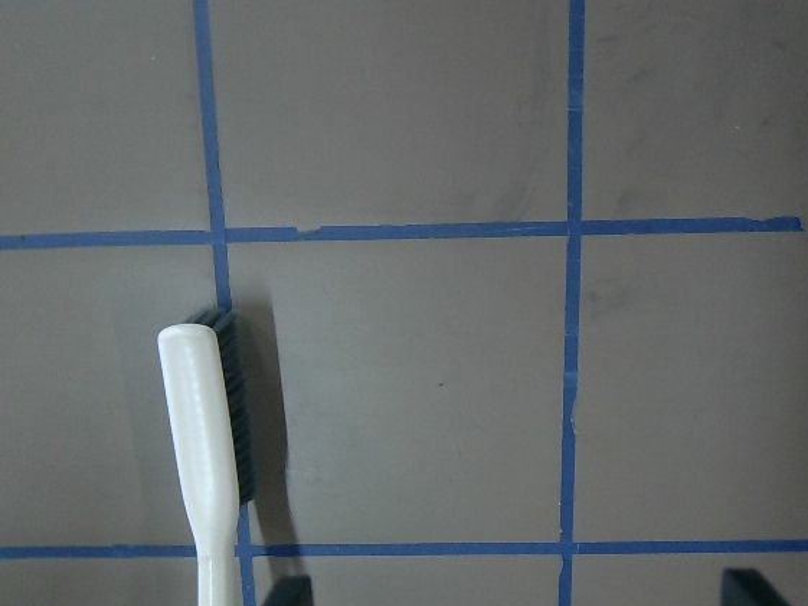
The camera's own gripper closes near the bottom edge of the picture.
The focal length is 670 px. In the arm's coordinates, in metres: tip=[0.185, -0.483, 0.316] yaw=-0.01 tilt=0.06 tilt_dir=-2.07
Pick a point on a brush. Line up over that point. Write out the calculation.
Brush: at (199, 351)
Where the gripper would land: (495, 362)
Offset right in the image ~ -0.187 m
Offset up in the image ~ 0.018 m
Image right, in the arm's axes = (cos(yaw), sin(yaw)) = (cos(-0.01), sin(-0.01)) = (1.000, -0.010)
Image up, in the arm's axes = (-sin(yaw), cos(yaw)) = (0.010, 1.000)
Move = offset right * image right + offset up * image up = -0.187 * (1.000, -0.010) + 0.018 * (0.010, 1.000) = (-0.187, 0.020) m
Goal = tip + move = (0.185, -0.483) + (-0.187, 0.020) = (-0.002, -0.463) m
Length of the move = sqrt((-0.187)**2 + 0.020**2) = 0.188 m
Lined up before moving (within 0.02 m)? 0.188 >= 0.02, so no
